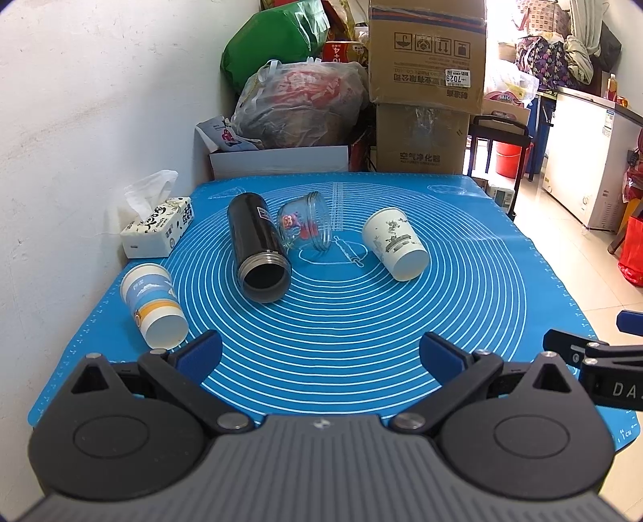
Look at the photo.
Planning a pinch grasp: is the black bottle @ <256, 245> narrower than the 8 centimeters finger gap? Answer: yes
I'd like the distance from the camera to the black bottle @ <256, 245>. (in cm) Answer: 33.4 centimeters
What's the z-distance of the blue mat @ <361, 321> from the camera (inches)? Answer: 12.4 inches
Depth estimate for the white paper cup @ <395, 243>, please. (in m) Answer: 0.344 meters
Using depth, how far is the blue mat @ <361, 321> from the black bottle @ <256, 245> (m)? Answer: 0.143 meters
